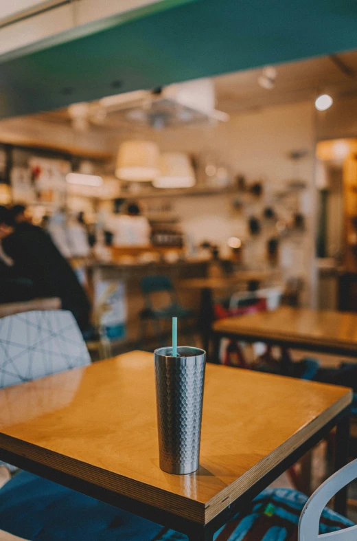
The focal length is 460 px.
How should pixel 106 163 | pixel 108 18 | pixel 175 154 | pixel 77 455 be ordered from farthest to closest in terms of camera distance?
pixel 106 163, pixel 175 154, pixel 108 18, pixel 77 455

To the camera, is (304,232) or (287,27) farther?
(304,232)

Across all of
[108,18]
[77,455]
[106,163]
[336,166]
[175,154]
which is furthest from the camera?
[106,163]

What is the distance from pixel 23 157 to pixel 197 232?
11.0ft

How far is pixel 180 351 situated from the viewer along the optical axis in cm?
86

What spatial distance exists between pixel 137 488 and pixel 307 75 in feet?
21.6

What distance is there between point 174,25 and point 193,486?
2.34m

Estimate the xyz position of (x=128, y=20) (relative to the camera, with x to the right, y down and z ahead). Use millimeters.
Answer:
(-245, -1228, 2258)

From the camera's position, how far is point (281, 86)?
6.67 metres

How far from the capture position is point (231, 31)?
2514 millimetres

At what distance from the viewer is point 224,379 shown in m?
1.43

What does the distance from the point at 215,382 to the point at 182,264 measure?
5394 mm

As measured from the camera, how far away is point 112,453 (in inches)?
34.7

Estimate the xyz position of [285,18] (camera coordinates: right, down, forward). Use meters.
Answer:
(0.54, -1.27, 2.31)

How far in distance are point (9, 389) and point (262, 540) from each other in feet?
2.56

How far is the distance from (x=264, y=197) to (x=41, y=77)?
480 centimetres

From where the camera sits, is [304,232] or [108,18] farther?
[304,232]

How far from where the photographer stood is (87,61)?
2979 mm

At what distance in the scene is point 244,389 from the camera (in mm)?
1318

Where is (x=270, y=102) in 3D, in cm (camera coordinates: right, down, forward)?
(144, -264, 721)

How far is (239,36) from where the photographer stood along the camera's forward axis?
259 centimetres

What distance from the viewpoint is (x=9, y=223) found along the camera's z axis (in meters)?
3.31

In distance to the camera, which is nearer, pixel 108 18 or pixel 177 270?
pixel 108 18
